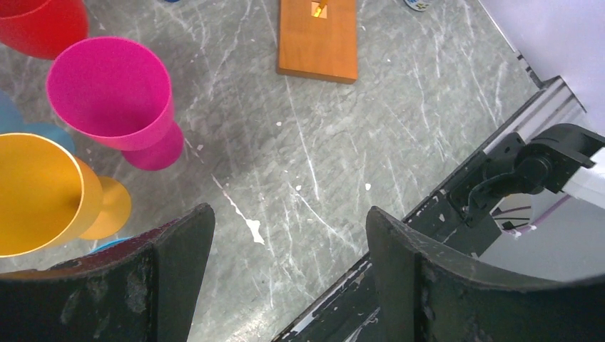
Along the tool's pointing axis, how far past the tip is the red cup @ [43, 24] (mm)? about 158 millimetres
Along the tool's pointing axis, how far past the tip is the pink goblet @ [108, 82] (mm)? about 153 millimetres
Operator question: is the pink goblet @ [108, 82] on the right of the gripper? no
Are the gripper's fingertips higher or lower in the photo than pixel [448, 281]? higher
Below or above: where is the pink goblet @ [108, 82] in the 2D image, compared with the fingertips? above
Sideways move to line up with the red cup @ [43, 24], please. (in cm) left 19.8 centimetres
